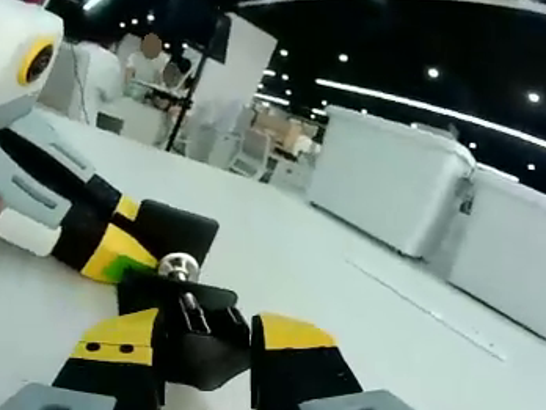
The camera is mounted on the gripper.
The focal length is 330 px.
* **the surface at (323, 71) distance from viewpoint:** 501.9 centimetres
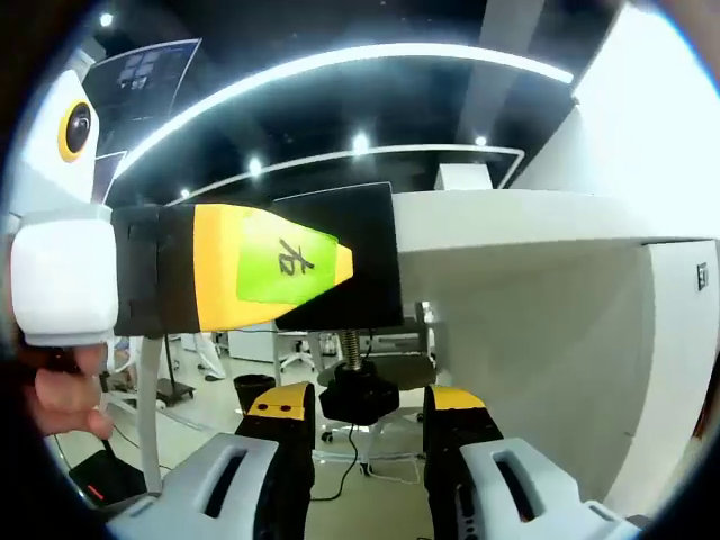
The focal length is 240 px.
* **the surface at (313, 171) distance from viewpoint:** 349.4 centimetres
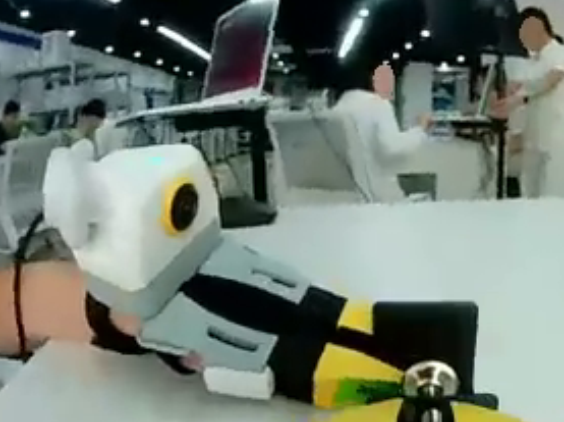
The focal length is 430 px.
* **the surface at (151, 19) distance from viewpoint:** 529.0 centimetres
